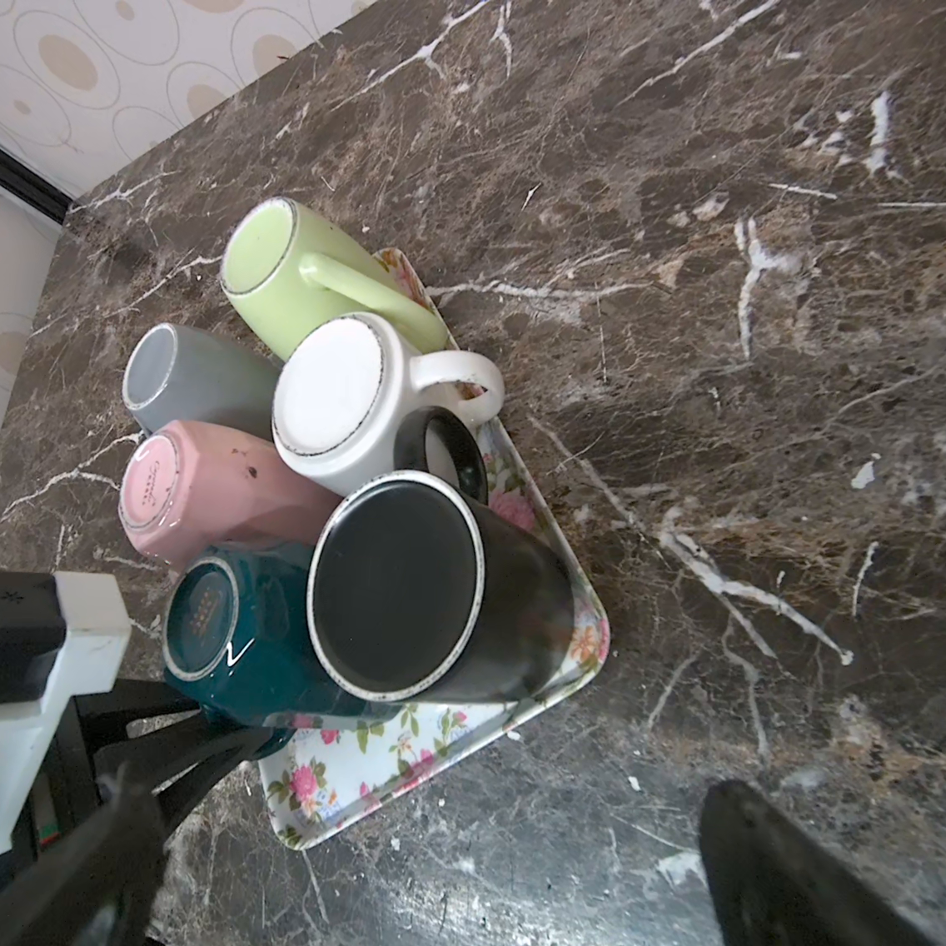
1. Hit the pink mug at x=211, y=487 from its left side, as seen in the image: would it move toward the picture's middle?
yes
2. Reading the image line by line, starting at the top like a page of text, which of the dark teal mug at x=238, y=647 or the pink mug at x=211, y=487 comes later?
the dark teal mug
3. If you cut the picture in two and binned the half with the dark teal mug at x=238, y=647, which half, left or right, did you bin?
left
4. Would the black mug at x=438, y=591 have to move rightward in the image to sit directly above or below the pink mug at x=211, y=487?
no
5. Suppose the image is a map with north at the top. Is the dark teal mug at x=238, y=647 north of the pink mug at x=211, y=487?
no
